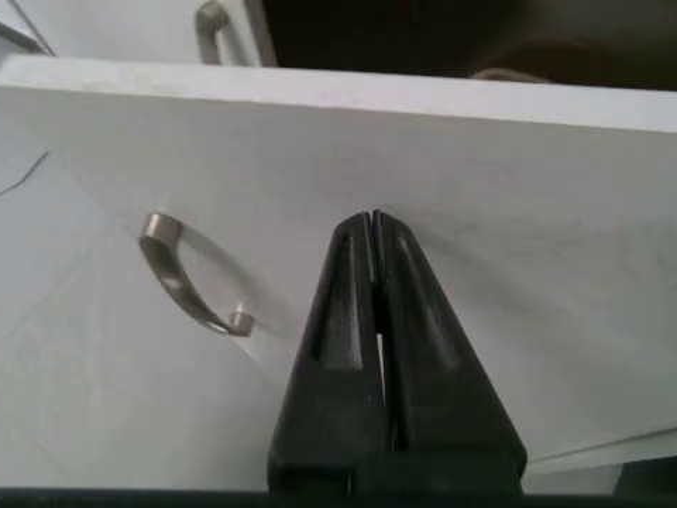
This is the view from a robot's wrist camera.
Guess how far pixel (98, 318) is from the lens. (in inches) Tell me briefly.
The distance from the camera to pixel (98, 318) is 42.2 inches.
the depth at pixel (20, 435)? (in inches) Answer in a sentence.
The distance from the camera to pixel (20, 435) comes out to 38.4 inches.
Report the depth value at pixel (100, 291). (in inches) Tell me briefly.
The distance between the lens and pixel (100, 291) is 43.3 inches.
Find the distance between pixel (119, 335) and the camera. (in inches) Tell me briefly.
Pixel (119, 335) lies at roughly 41.3 inches from the camera.
